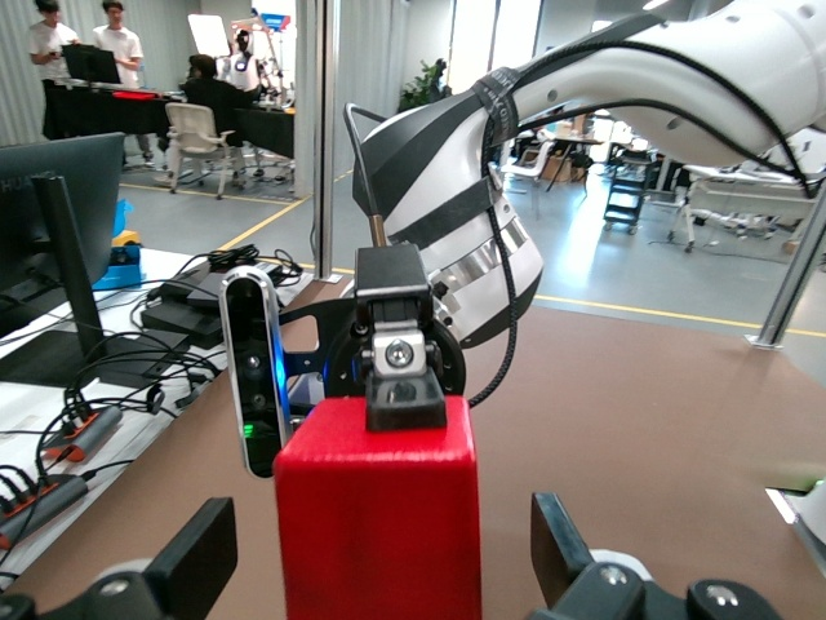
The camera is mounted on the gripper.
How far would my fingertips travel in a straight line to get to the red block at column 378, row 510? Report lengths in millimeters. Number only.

26

